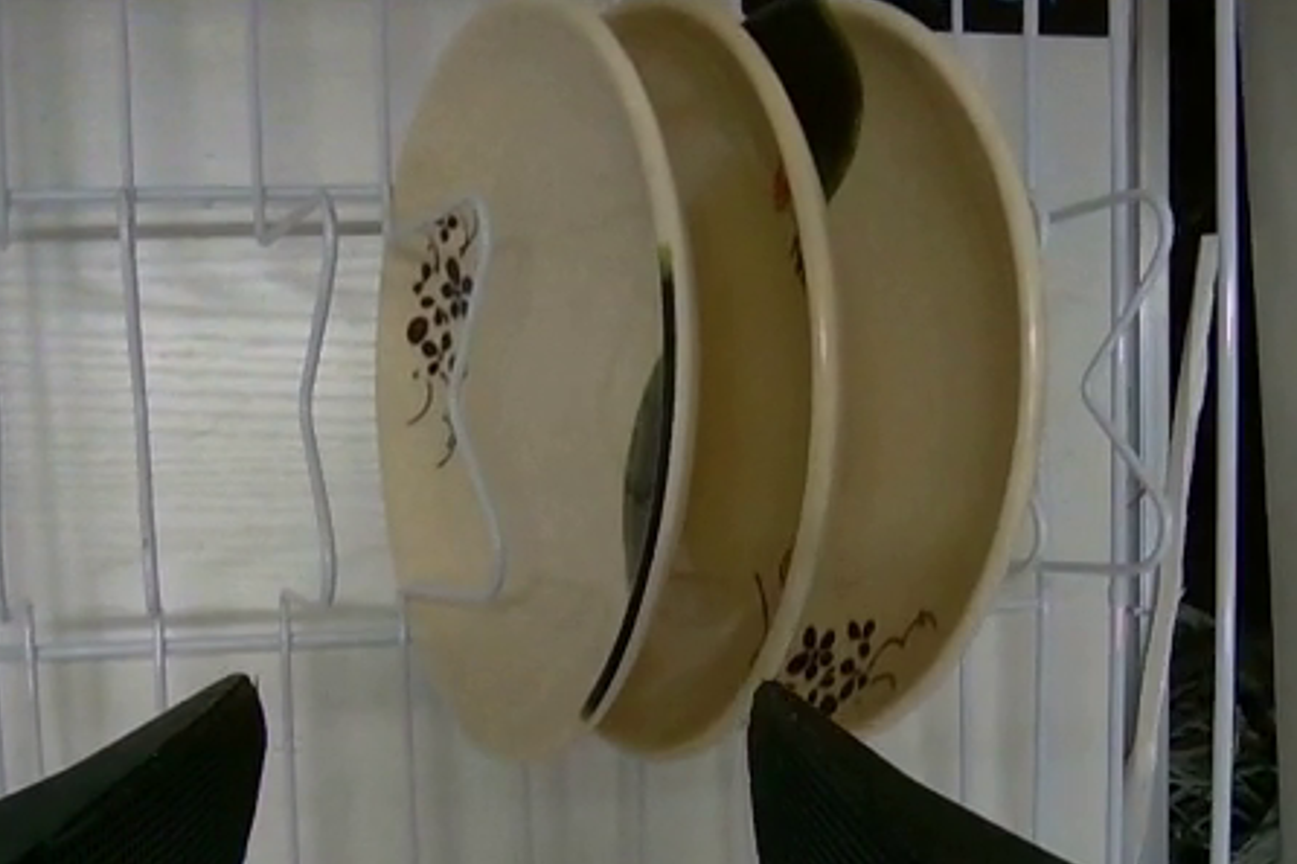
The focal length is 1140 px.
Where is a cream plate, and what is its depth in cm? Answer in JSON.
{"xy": [757, 510], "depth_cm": 19.5}
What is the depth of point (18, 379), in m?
0.30
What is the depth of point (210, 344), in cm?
30.2
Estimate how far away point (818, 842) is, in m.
0.11
